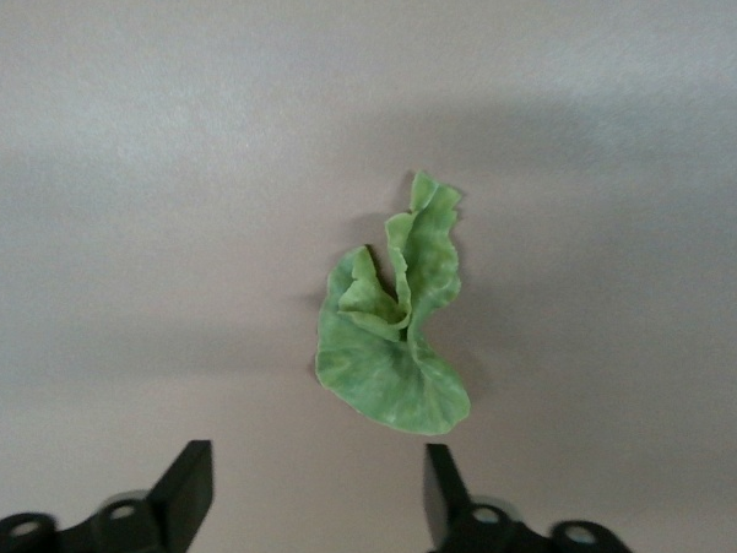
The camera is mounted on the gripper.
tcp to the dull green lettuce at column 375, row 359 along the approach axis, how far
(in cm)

11.1

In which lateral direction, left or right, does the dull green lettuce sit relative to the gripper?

right

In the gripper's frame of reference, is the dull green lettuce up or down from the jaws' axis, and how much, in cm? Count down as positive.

-1.6

